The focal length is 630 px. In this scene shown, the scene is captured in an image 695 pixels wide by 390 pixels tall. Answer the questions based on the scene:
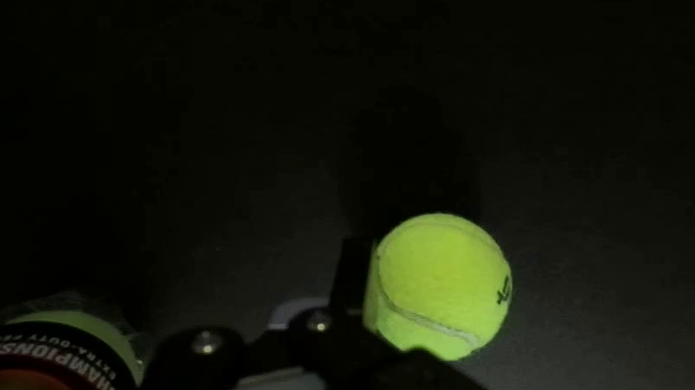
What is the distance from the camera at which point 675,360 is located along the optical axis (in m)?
0.353

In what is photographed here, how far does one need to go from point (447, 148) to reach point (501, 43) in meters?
0.057

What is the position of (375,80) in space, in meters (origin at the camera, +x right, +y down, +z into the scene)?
(0.013, -0.054, 0.302)

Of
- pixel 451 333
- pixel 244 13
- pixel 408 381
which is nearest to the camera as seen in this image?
pixel 408 381

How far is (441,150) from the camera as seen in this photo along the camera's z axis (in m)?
0.312

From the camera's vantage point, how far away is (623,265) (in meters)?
0.335

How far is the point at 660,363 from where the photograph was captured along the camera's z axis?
35.4cm

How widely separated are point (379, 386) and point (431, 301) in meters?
0.176

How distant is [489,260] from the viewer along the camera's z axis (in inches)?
10.71

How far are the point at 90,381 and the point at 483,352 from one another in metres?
0.195

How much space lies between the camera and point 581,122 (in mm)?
311

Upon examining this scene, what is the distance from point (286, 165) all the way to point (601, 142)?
0.523 feet

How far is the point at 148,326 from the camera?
332mm

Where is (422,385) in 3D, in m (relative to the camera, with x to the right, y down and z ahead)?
(0.011, 0.027, 0.089)

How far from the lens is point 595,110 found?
30.9 cm

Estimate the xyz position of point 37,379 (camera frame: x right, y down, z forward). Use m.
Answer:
(-0.110, 0.066, 0.244)

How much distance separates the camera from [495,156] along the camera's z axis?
0.314 metres

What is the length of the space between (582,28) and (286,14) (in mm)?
141

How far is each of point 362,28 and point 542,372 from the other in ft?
0.705

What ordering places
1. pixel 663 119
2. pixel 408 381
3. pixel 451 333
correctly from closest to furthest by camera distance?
1. pixel 408 381
2. pixel 451 333
3. pixel 663 119

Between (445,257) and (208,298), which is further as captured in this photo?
(208,298)

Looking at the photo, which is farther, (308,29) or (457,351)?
(308,29)

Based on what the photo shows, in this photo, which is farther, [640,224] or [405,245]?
[640,224]
